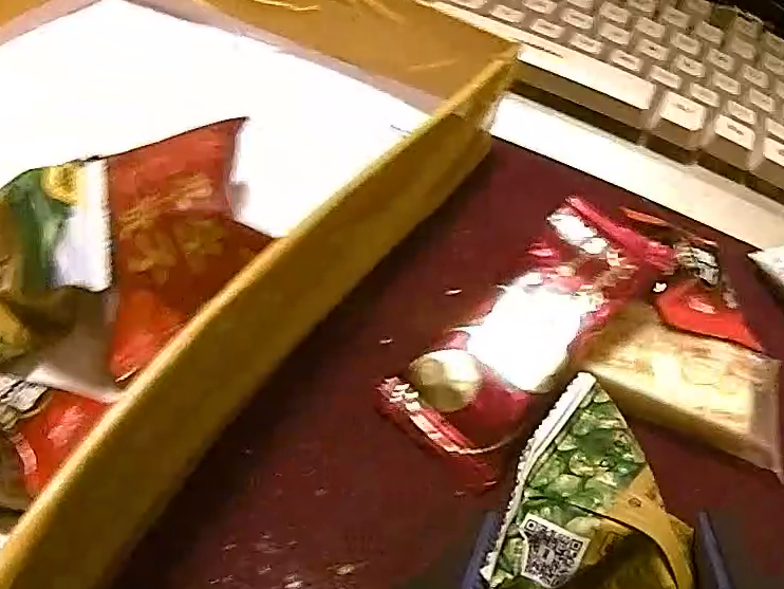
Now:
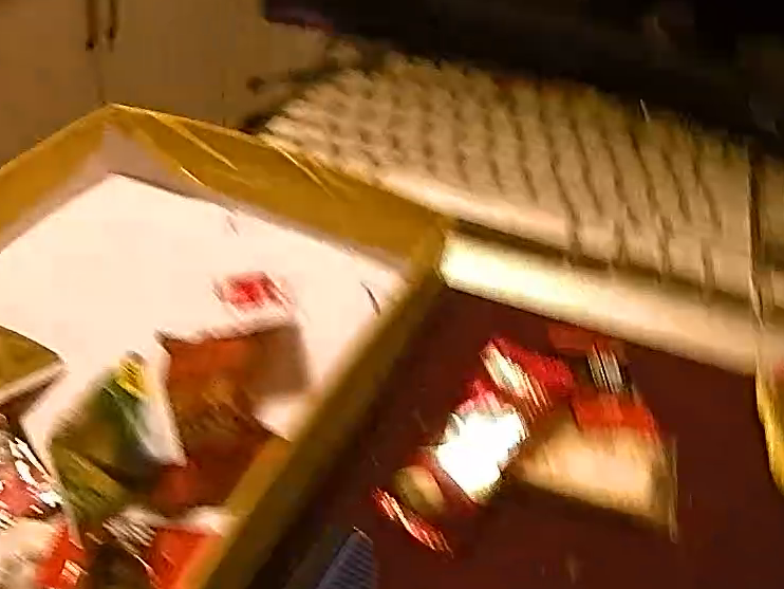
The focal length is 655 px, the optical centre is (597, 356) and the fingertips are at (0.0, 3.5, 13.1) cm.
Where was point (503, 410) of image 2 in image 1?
[571, 286]
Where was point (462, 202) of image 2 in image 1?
[526, 51]
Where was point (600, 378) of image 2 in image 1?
[692, 266]
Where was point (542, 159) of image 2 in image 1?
[619, 30]
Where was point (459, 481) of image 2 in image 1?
[505, 370]
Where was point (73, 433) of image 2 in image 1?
out of view
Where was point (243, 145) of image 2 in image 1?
out of view
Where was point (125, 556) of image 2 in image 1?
out of view
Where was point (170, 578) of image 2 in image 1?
[49, 468]
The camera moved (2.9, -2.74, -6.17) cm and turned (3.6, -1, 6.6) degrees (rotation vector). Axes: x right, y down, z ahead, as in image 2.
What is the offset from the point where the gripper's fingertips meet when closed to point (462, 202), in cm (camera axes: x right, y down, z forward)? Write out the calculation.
Same point in image 1: (526, 51)
Lens distortion: too large to triangulate
Depth ≈ 31.7 cm
Right of the camera ≈ -6.8 cm
Down from the camera ≈ -7.7 cm
Offset = (right, down, depth) − fingertips = (-6.8, -7.7, 31.7) − (0.0, 3.5, 13.1) = (-6.8, -11.2, 18.6) cm
Between the fingers? no
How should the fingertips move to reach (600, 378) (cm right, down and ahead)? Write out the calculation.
Same point in image 1: (692, 266)
Lens distortion: small
Corrected for the turn = (692, 266) rotated by (-3.6, 1, -6.6) degrees = (694, 296)
Parallax in x = 694 − 600 = 94 px
Pixels from centre = 694 − 597 = 97 px
Depth = (focal length × move right − pixels from centre × move ahead) / parallax = (655 × 2.9 − 97 × (-6.17)) / 94 = (1899.5 − (-598.49)) / 94 = 2497.99 / 94 = 26.6 cm
Right of the camera = (x − centre x) × depth / focal length = (600 − 597) × 26.6 / 655 = 0.1 cm
Down from the camera = (y − centre y) × depth / focal length = (378 − 356) × 26.6 / 655 = 0.9 cm
Offset = (right, down, depth) − fingertips = (0.1, 0.9, 26.6) − (0.0, 3.5, 13.1) = (0.1, -2.6, 13.5) cm
Between the fingers? no
